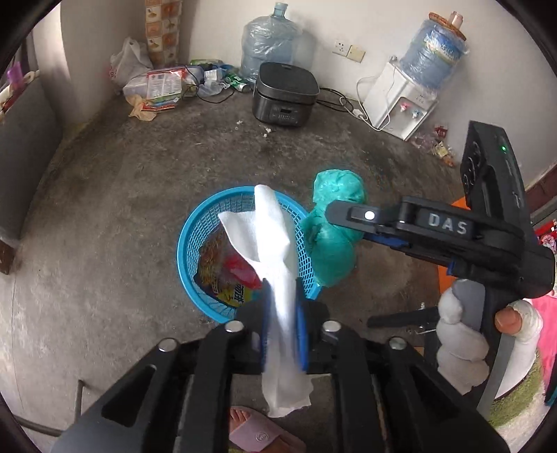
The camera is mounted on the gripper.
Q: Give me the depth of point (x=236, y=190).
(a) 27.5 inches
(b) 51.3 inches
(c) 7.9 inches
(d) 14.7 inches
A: (d) 14.7 inches
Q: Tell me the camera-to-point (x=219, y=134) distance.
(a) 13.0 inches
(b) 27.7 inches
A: (b) 27.7 inches
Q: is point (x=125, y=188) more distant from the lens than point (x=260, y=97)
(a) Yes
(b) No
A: (b) No
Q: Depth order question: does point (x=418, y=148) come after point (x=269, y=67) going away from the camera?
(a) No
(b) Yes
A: (b) Yes
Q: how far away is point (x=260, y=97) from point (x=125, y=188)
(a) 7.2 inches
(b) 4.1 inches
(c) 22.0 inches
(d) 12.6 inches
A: (c) 22.0 inches
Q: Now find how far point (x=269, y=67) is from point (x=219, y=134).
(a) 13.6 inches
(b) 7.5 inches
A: (a) 13.6 inches
